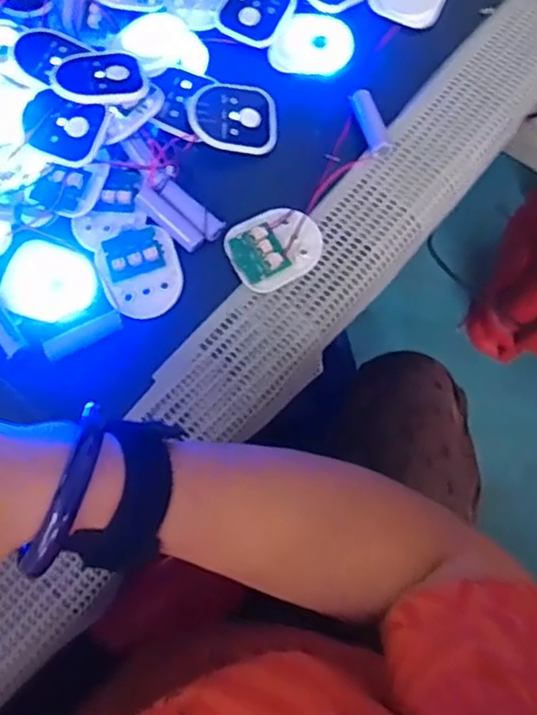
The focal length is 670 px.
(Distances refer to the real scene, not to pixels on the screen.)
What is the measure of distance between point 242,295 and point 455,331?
2.626ft

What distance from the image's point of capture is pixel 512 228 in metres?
1.078

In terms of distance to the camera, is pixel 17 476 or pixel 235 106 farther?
pixel 235 106

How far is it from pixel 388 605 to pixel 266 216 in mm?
230

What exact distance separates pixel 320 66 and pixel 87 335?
0.811ft

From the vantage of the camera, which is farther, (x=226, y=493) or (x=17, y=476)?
(x=226, y=493)

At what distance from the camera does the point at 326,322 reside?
0.415 m

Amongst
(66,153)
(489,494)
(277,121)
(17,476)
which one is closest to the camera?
(17,476)

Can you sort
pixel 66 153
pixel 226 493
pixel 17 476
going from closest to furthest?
pixel 17 476 → pixel 226 493 → pixel 66 153

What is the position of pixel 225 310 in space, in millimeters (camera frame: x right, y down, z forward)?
(-27, -31, 412)

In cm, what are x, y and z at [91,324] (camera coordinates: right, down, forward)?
(-10.9, -2.1, 40.4)

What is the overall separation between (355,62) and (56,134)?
216 mm

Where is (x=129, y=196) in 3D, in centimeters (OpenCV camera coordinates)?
(-9.0, -10.5, 41.5)

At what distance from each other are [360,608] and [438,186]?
0.856ft

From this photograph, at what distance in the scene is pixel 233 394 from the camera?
1.313ft

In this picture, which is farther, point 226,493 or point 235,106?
point 235,106

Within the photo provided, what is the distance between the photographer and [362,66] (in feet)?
1.498

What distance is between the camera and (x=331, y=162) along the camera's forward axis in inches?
17.09

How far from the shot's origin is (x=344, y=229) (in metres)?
0.426

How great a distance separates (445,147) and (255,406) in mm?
212

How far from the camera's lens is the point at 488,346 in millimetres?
1126

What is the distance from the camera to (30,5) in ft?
1.416

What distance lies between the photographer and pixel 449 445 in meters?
0.655
